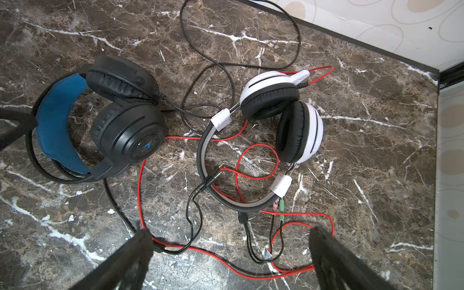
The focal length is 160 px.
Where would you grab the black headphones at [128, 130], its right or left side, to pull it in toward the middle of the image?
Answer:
right
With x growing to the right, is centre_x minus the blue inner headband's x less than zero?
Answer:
no
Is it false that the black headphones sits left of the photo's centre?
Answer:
no
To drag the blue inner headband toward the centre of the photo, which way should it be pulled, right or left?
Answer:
right
